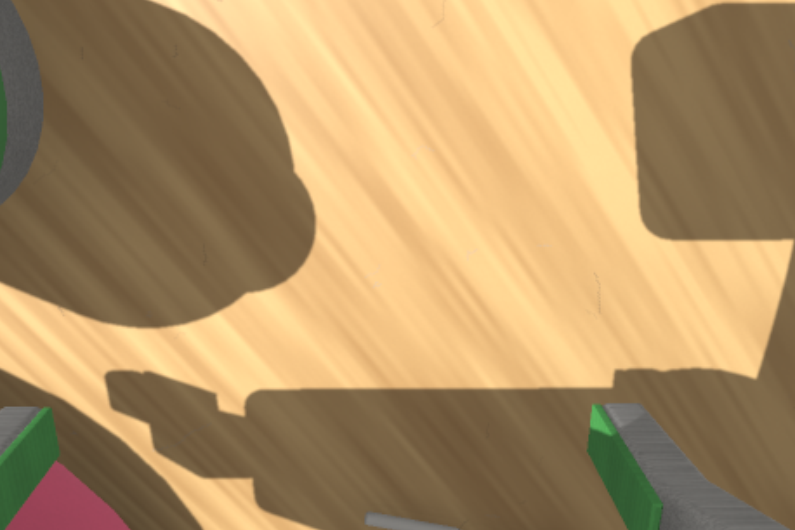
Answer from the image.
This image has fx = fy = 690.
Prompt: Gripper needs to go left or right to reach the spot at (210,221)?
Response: Confirmed: left.

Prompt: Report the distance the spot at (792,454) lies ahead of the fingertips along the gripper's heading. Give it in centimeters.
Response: 2.5 cm in the pointing direction.

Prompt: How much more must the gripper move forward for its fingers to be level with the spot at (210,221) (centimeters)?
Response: I'd say 2.3 cm.

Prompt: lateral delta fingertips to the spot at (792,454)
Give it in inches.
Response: Roughly 4.6 in to the right for the spot at (792,454).

